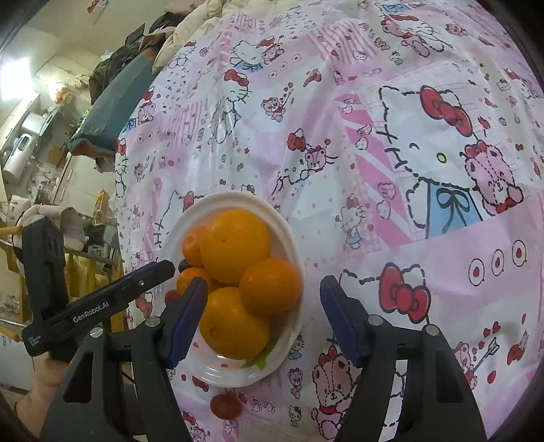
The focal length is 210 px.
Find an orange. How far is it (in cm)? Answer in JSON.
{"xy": [235, 241], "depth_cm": 15.9}
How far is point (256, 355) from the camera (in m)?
0.157
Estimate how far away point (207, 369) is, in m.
0.172
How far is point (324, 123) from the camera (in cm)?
18.5
